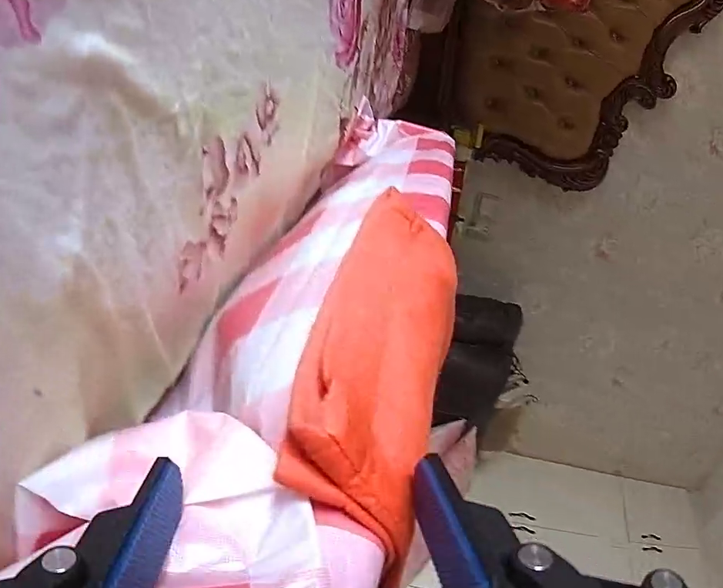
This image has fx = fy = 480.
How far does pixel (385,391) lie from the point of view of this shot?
Pixel (385,391) sits about 0.15 m away.

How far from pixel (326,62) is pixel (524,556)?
~0.41 m

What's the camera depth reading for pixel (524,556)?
Depth: 0.07 m.

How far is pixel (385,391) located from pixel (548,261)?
The distance is about 1.70 m.

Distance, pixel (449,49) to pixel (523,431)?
Close to 1.68 m.

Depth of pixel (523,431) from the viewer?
Depth: 2.12 m.

